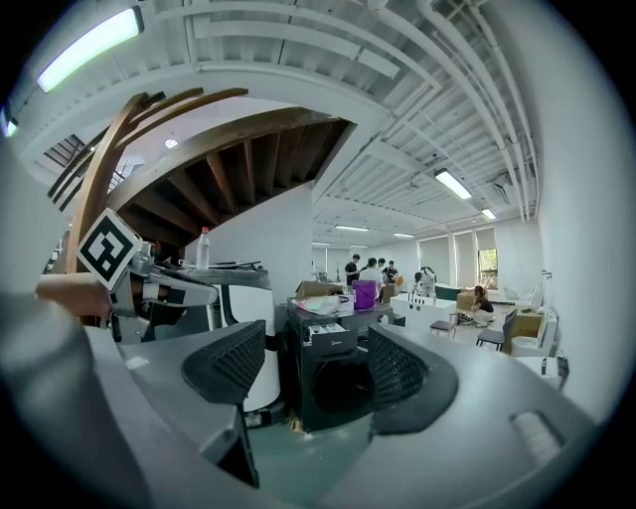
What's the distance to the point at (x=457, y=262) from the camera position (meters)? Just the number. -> 3.561
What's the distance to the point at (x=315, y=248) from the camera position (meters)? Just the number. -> 4.998
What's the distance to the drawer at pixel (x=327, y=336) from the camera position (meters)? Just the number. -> 0.529
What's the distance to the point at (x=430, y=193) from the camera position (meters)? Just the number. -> 2.346
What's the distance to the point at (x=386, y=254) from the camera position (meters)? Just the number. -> 4.780
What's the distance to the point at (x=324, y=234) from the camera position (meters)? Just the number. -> 4.604
